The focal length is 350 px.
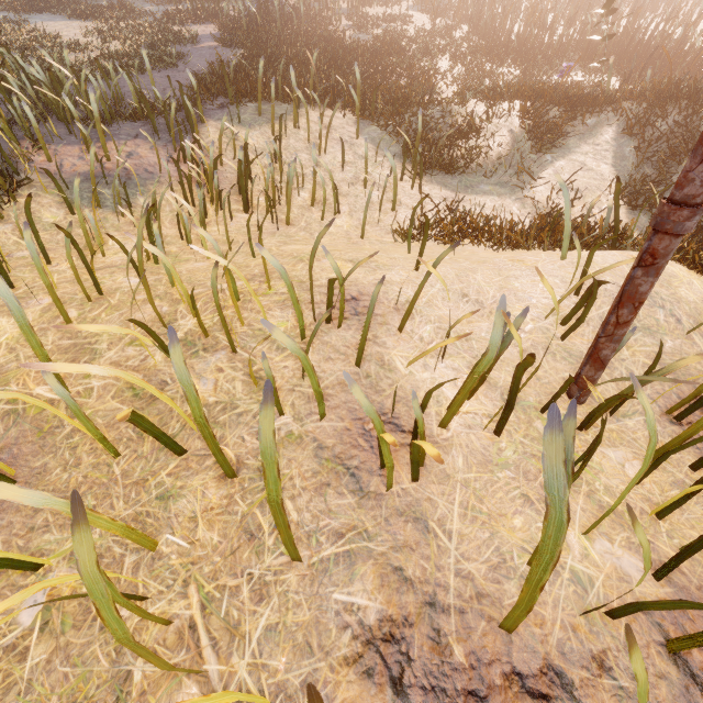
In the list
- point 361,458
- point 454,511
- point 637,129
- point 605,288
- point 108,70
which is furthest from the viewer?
point 108,70

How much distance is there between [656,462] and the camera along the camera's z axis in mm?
2242

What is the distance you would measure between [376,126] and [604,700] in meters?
9.80

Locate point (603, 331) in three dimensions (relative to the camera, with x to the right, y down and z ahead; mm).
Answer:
(1764, -142, 2459)

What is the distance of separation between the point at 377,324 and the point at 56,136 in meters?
7.77

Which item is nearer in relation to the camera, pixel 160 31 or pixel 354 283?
pixel 354 283

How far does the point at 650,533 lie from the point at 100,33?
2140cm

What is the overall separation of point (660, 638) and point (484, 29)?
63.2ft

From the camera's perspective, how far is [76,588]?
6.24ft

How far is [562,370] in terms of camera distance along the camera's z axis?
10.3 feet

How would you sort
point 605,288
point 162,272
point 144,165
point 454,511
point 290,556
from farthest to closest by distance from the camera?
point 144,165 → point 162,272 → point 605,288 → point 454,511 → point 290,556

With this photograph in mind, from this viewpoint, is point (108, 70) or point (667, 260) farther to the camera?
point (108, 70)

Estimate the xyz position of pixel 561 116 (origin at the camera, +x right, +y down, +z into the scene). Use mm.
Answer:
(4731, -5275, 7906)

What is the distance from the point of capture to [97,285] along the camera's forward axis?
367 cm

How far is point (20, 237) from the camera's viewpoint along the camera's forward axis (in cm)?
509

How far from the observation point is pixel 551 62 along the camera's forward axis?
12.1 m

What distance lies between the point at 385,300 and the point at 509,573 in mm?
2309

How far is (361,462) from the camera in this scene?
2201mm

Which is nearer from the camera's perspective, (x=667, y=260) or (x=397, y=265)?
(x=667, y=260)

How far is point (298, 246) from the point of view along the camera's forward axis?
5285mm

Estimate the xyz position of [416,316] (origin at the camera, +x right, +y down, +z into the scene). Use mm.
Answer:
(604, -320, 3250)

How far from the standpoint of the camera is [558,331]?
344cm

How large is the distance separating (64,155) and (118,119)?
187 cm
